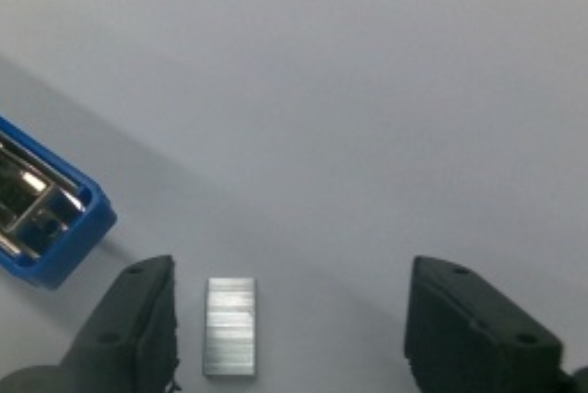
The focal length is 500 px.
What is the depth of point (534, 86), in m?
0.145
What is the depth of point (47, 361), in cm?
13.0
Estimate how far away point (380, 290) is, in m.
0.129
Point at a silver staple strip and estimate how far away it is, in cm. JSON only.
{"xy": [228, 325], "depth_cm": 12.3}
